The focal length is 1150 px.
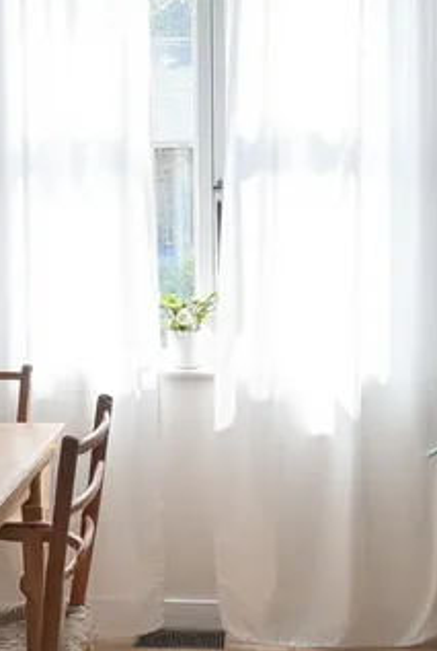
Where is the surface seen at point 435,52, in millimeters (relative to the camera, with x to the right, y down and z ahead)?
(625, -782, 3233)

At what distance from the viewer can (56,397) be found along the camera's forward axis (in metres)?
3.43

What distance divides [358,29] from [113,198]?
2.82 feet

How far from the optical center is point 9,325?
3384mm

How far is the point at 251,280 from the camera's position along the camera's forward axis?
11.0 ft

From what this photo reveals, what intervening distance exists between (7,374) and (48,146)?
2.32ft

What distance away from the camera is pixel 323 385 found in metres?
3.38

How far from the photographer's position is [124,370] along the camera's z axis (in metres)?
3.39

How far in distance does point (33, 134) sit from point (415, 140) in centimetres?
111

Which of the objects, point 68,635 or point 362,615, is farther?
point 362,615

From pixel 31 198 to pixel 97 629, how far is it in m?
1.29

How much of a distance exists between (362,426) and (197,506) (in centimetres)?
59

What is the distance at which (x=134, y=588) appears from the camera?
11.4 feet

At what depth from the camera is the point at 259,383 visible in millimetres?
3398

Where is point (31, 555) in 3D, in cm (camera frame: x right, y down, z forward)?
(-37, 45, 234)

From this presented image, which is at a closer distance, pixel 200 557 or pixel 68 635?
pixel 68 635

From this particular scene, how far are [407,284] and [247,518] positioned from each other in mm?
838

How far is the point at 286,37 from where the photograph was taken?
3.25m

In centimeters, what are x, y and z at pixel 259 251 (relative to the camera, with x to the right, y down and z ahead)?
(12, -22, 332)

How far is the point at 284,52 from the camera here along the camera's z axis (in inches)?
128
